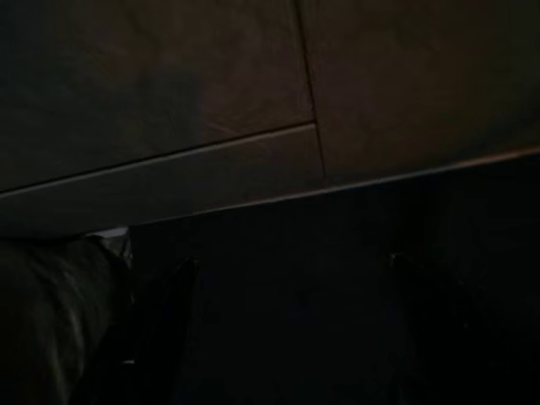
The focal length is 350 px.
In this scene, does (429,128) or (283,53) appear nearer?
(283,53)

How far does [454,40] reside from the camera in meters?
0.279

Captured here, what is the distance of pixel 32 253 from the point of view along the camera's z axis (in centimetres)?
64.6

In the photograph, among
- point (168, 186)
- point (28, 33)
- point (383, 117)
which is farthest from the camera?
point (168, 186)

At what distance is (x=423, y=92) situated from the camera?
348 millimetres

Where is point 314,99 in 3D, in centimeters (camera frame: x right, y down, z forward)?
(4.1, -10.2, 34.0)

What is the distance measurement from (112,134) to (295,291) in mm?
501

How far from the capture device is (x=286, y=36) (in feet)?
0.849

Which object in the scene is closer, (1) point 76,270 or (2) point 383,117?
(2) point 383,117

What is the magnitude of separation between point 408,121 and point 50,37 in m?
0.361

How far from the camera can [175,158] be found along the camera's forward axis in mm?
426

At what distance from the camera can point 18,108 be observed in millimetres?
300

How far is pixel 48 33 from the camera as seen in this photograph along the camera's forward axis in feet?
0.755

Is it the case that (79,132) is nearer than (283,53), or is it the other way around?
(283,53)

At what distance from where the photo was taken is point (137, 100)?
0.311 m

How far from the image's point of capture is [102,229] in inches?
29.89

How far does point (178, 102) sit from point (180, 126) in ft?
0.143

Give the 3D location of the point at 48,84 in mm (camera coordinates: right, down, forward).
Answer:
(-184, -96, 277)

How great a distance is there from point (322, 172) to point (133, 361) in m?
0.492

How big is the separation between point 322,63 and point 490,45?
14.5cm

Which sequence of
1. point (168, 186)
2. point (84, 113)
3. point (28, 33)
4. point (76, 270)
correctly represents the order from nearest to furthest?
point (28, 33) → point (84, 113) → point (168, 186) → point (76, 270)

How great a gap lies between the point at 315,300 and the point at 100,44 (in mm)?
606

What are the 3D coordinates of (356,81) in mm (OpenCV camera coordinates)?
(79, -113, 319)
